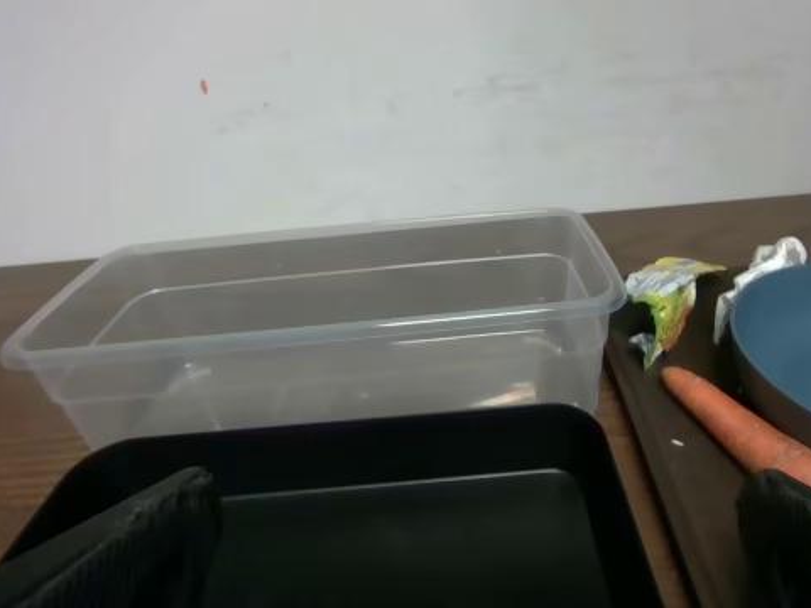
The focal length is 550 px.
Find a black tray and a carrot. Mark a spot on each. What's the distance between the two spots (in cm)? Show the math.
Black tray: at (443, 509), depth ≈ 28.6 cm
Carrot: at (762, 448), depth ≈ 28.4 cm
Gap across the image ≈ 16.9 cm
Depth gap = 28.6 − 28.4 = 0.2 cm
Straight-line distance = √(gap across the image² + depth gap²) = √(16.9² + 0.2²) = 16.9 cm
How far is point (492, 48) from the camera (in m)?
0.53
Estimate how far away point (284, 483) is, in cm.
30.1
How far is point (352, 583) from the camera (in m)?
0.25
